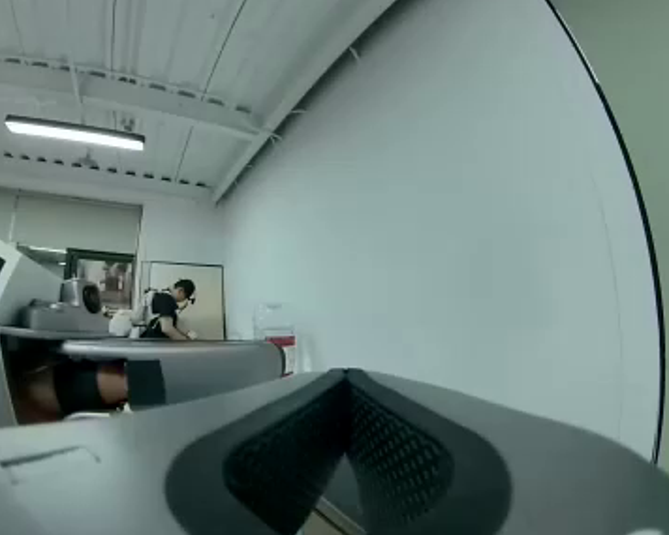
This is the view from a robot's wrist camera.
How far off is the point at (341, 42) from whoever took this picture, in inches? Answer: I'd say 51.8 inches.
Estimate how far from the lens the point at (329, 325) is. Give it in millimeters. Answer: Close to 1620 millimeters.
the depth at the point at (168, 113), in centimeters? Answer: That's 190.4 centimeters.
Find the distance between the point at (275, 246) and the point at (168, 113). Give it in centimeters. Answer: Around 139.6 centimeters, point to point.
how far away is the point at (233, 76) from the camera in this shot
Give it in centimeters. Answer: The depth is 181.1 centimeters.
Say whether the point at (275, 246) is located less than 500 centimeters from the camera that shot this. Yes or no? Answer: yes
